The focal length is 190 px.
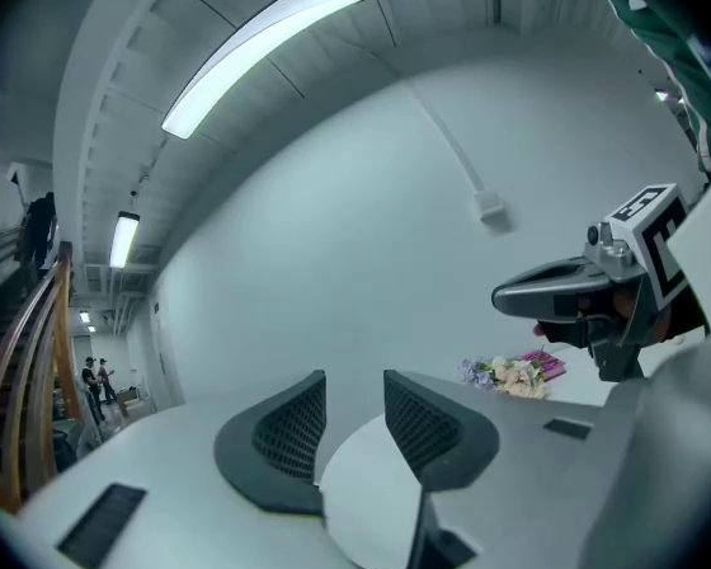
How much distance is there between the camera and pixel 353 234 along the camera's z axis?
0.78 metres

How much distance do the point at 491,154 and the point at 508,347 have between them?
71.8 centimetres

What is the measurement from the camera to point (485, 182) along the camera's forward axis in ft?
1.89

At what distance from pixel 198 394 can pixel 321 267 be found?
182.1 cm

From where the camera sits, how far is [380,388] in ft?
2.36

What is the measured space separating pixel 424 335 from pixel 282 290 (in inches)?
27.24

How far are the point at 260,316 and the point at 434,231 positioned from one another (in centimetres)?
95.5

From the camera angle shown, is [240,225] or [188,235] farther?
[188,235]

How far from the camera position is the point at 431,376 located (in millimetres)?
643

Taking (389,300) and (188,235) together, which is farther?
(188,235)

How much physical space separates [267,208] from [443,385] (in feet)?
3.99

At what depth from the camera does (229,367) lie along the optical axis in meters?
1.12

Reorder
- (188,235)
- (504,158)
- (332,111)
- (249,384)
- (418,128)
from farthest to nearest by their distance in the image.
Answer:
(188,235)
(249,384)
(332,111)
(418,128)
(504,158)

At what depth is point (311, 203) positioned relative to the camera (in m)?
0.87

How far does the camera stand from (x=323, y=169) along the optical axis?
0.85 m

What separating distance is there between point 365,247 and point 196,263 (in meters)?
1.52

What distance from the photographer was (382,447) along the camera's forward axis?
39.7 centimetres

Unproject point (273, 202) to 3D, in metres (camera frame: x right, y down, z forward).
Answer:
(-0.461, -0.463, 0.977)

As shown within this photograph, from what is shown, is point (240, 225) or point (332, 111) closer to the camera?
point (332, 111)

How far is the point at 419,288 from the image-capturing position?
2.211ft

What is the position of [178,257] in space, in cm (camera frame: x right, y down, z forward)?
(-183.9, -27.8, 154.6)

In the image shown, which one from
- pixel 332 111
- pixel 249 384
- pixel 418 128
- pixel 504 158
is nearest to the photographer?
pixel 504 158

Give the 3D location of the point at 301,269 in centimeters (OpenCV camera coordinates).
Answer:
(-25.5, -6.9, 88.2)
